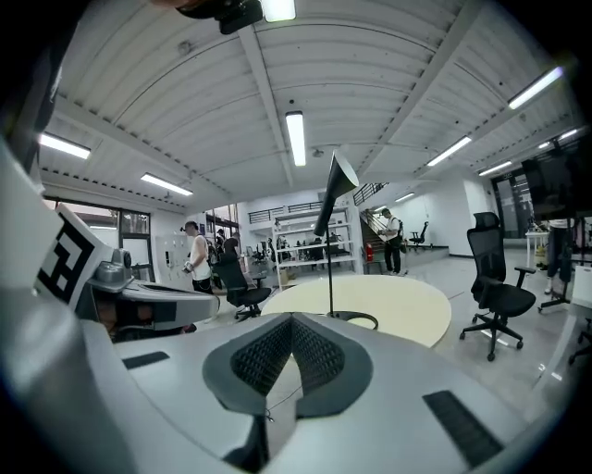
Please tell me the depth of pixel <388, 263> as seen from the camera. Round it. Write numbers in words. Answer: Three hundred twenty-one centimetres.
Please tell me the depth of pixel <251, 131> as seen from the camera. Round it. Write numbers in words. Answer: One hundred seventy-nine centimetres.
Please tell me the depth of pixel <358, 299> as seen from the camera. Round it. Write numbers in words. Answer: Seventy-two centimetres.
Please tell me the depth of pixel <366, 268> as seen from the camera. Round it. Write numbers in words. Answer: Three hundred forty-three centimetres.
